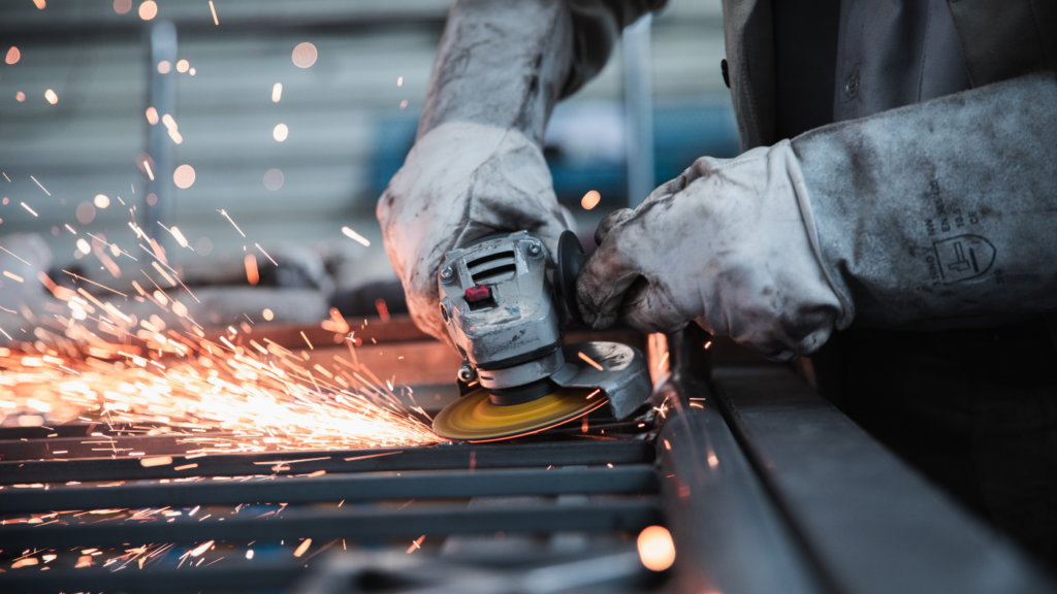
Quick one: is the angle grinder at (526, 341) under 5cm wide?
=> No.
